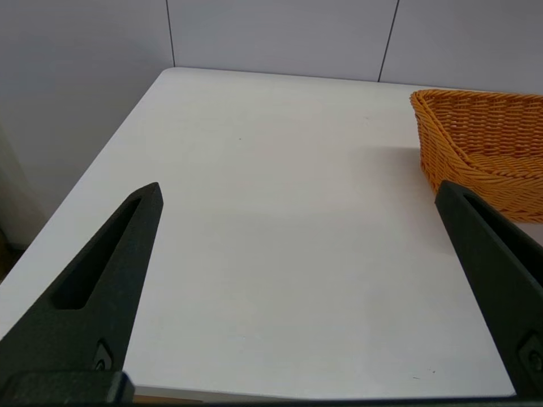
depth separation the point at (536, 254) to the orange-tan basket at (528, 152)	43 cm
